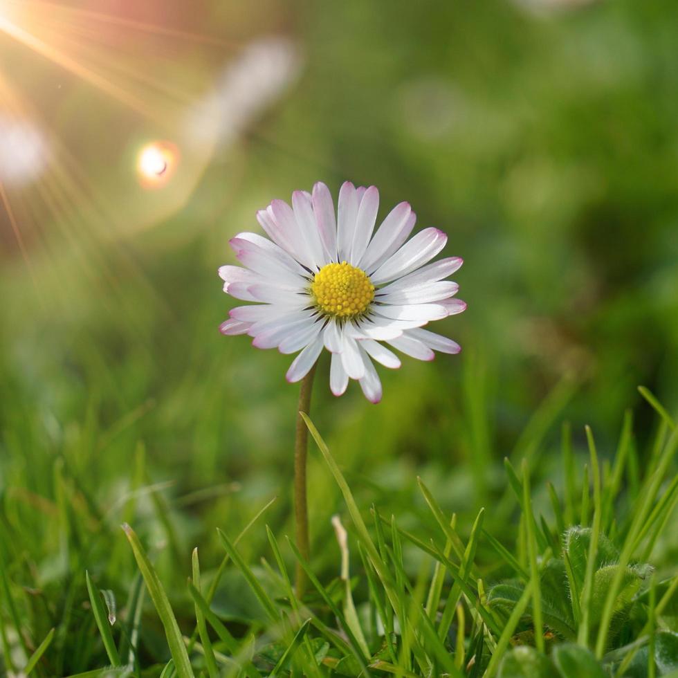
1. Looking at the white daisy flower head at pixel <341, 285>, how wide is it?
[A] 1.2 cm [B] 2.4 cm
[B]
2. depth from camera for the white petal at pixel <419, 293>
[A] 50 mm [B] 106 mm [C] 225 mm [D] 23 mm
[B]
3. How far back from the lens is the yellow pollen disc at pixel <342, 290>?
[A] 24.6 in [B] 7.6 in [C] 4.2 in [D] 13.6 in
[C]
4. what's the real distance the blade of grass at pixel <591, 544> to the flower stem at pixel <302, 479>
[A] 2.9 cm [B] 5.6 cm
[A]
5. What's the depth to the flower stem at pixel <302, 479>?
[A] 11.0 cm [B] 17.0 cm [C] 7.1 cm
[A]
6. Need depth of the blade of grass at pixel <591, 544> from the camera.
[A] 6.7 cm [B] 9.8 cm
[B]
